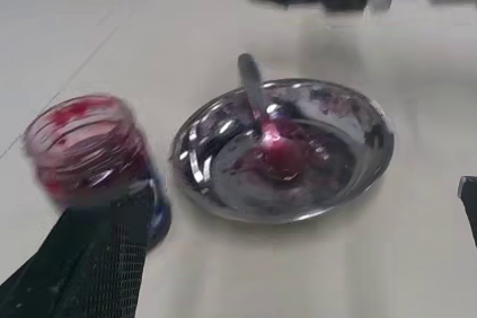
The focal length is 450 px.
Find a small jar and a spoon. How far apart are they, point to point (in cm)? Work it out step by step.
Small jar: at (94, 169), depth ≈ 21.4 cm
Spoon: at (279, 155), depth ≈ 30.0 cm
Difference across the image ≈ 9.0 cm
Depth difference = 30.0 - 21.4 = 8.6 cm
Straight-line distance = sqrt(difference across the image^2 + depth difference^2) = sqrt(9.0^2 + 8.6^2) = 12.4 cm
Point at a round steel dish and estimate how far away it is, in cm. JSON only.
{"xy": [349, 135], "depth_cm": 30.2}
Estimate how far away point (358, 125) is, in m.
0.299
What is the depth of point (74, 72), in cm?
44.0
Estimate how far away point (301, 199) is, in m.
0.267
